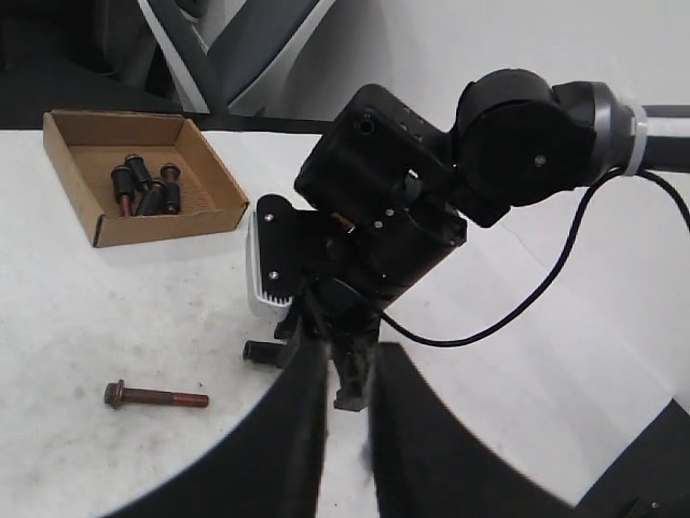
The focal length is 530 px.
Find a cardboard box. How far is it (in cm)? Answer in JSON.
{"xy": [163, 225], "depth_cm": 50.9}
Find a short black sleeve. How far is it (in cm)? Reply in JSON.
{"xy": [259, 352], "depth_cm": 45.9}
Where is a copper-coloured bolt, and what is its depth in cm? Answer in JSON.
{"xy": [156, 398], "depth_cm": 39.4}
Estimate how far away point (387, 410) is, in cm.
9.2
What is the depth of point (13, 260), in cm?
43.7
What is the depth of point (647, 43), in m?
0.68
